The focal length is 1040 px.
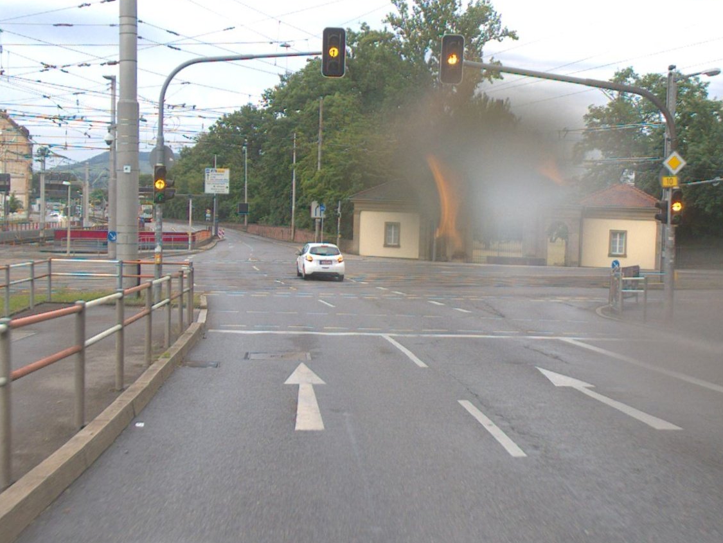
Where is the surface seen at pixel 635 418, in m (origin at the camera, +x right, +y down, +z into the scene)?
(2.67, 1.36, 10.13)

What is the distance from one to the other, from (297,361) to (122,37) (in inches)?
493

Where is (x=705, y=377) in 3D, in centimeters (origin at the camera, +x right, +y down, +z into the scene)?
(462, 136, 1390)

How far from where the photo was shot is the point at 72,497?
22.0 ft

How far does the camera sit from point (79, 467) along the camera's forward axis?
7084 millimetres

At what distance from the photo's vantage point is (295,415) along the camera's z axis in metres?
10.2

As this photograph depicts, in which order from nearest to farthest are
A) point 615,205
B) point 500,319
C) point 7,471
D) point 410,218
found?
point 7,471
point 500,319
point 615,205
point 410,218

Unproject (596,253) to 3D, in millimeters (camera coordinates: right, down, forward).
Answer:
(16437, -1161, 72447)

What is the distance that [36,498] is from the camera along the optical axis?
19.8 ft

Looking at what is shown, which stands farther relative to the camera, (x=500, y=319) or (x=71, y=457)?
(x=500, y=319)

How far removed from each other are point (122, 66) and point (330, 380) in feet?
46.2

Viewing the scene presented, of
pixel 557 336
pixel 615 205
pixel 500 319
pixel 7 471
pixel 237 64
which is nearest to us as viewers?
pixel 7 471

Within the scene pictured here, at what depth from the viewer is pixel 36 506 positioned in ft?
19.4

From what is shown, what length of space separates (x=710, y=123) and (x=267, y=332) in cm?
6207

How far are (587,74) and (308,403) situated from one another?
65.1 ft

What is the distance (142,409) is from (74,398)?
91cm

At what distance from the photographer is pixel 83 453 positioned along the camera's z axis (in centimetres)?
741

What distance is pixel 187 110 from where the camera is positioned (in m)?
33.3

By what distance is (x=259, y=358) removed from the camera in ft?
49.6

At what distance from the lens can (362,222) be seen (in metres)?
77.6

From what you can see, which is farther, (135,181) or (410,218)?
(410,218)

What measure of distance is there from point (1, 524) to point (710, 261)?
2931 inches

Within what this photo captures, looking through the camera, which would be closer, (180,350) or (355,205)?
(180,350)
